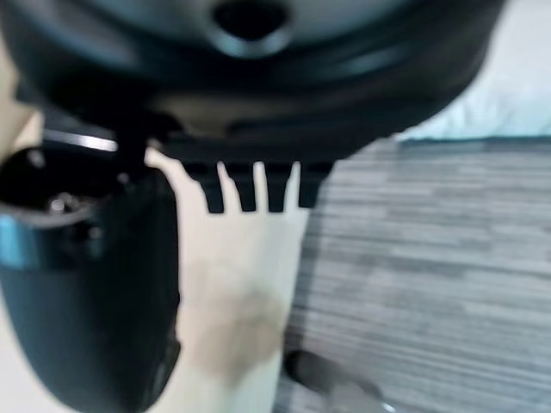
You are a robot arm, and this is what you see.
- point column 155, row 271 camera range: 3 in
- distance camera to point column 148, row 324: 4 in
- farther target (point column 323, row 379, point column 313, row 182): point column 323, row 379
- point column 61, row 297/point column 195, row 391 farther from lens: point column 195, row 391
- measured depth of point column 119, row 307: 3 in
